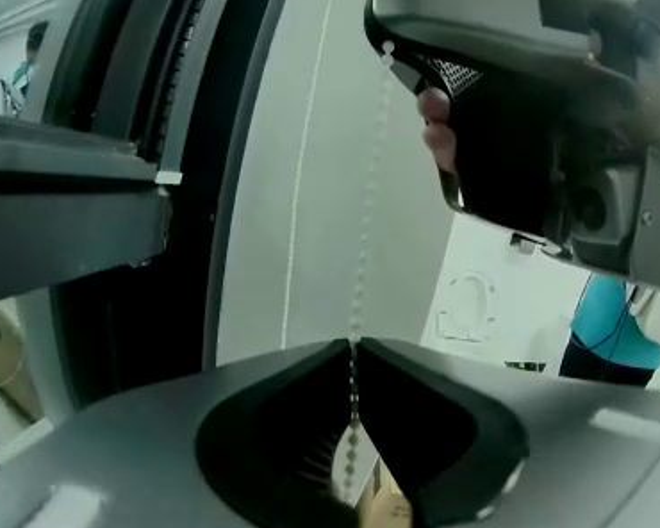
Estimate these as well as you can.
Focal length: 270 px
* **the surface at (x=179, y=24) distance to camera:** 6 inches
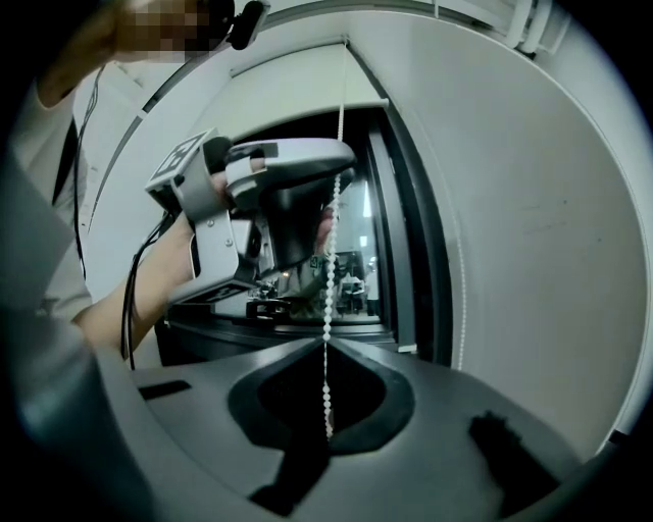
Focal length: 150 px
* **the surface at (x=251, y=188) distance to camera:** 5 inches
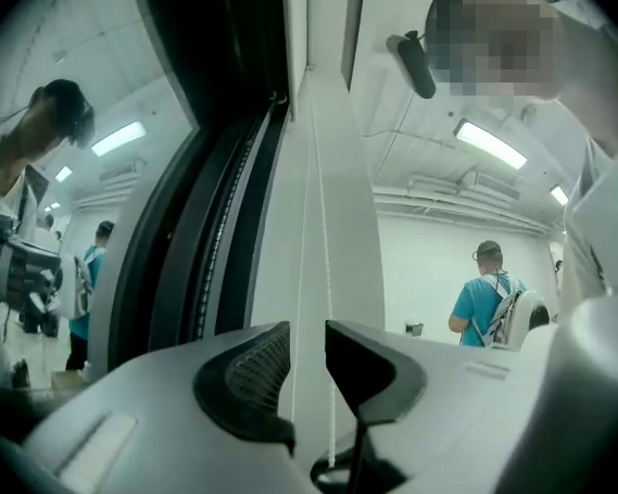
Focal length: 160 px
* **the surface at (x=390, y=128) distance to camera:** 53 inches
